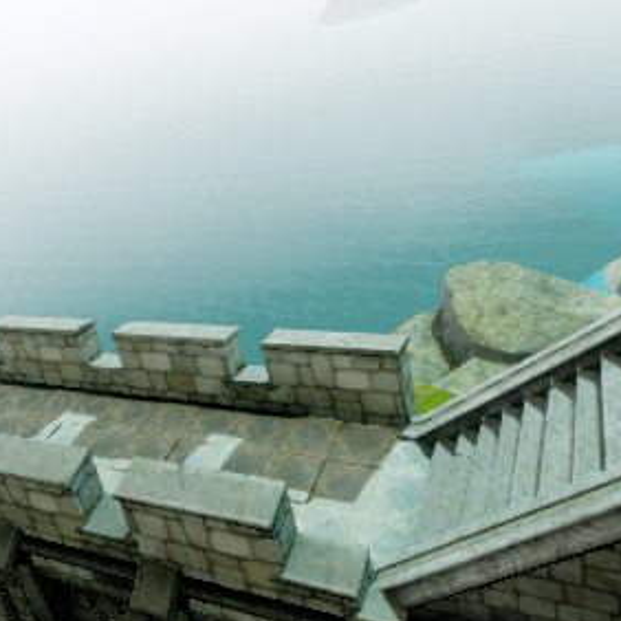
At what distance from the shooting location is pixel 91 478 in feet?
33.2

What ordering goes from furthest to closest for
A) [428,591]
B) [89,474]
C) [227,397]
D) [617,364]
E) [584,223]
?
[584,223]
[227,397]
[89,474]
[617,364]
[428,591]

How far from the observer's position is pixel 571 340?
1008 cm

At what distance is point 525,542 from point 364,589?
206 centimetres

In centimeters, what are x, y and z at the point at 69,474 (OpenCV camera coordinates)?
(-337, 222, 972)

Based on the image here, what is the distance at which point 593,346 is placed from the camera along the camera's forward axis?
9.58 meters

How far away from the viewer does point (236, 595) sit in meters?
9.33

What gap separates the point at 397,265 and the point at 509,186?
17.4 m

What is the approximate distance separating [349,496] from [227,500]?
230 centimetres

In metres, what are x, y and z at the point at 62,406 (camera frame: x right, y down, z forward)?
(-4.88, 1.83, 13.55)

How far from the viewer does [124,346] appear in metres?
12.9

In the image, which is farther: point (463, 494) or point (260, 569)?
point (463, 494)

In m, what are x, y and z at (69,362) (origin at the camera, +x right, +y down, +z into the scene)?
(-4.82, 0.99, 13.64)

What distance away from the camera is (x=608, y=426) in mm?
8418

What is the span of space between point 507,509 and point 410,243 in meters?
71.0

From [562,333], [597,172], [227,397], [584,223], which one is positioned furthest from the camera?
[597,172]

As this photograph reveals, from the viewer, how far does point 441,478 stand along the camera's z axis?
407 inches

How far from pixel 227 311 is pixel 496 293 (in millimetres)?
49442

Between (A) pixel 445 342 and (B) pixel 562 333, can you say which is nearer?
(B) pixel 562 333

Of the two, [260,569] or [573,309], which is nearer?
[260,569]

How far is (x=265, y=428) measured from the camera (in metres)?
12.1

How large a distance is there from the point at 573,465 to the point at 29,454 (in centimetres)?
709

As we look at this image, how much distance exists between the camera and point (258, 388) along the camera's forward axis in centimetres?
1226
